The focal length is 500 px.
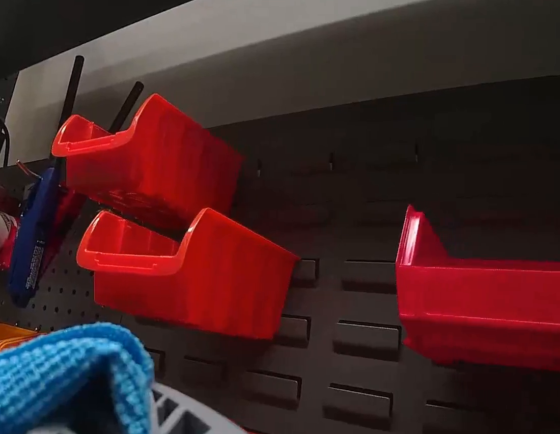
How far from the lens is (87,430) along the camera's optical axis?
87 mm

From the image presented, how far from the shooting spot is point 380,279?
1.348 ft

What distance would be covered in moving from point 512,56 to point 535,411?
14.52 inches

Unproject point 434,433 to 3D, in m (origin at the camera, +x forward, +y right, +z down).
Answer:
(0.353, 0.111, 0.148)

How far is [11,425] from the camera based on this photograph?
8.0 cm

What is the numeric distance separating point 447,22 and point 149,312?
48.1 cm

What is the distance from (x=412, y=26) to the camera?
2.030ft

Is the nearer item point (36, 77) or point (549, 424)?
point (549, 424)

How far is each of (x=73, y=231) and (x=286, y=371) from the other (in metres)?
0.354

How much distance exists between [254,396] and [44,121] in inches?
29.03

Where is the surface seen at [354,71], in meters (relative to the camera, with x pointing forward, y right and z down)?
(0.634, 0.092, -0.175)

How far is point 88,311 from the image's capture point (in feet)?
1.786

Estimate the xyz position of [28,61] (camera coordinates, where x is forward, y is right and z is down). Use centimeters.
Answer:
(75.5, -40.1, -26.6)

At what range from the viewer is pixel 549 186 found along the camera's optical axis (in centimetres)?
38.2

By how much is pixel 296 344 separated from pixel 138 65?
0.618m

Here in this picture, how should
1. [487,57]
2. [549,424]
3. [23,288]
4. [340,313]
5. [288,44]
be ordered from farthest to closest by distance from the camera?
[288,44]
[487,57]
[23,288]
[340,313]
[549,424]

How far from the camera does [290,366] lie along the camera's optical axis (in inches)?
16.37

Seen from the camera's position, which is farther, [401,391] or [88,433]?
[401,391]

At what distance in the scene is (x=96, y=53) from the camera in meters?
0.918

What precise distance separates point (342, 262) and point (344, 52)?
326 millimetres

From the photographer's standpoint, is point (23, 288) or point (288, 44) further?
point (288, 44)

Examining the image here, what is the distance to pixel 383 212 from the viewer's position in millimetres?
431

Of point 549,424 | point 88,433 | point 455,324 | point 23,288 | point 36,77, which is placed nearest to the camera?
point 88,433
